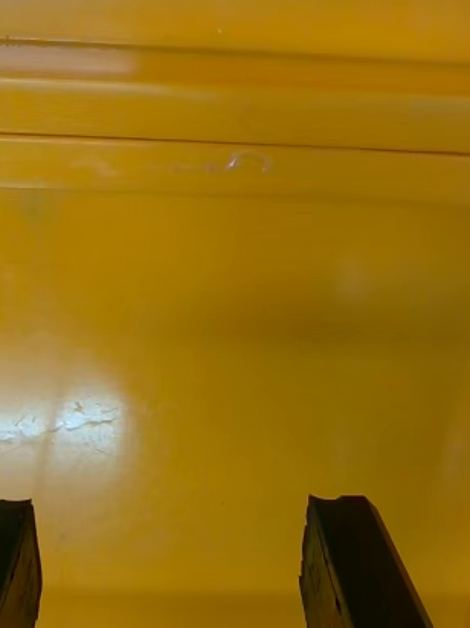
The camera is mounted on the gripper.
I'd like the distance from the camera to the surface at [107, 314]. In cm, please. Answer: 24.6
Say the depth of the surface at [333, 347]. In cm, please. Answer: 26.5
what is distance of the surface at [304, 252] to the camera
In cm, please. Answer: 24.3
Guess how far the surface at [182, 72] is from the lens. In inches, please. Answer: 6.6
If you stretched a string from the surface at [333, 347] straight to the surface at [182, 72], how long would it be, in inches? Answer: 5.5
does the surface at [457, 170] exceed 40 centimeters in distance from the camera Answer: no
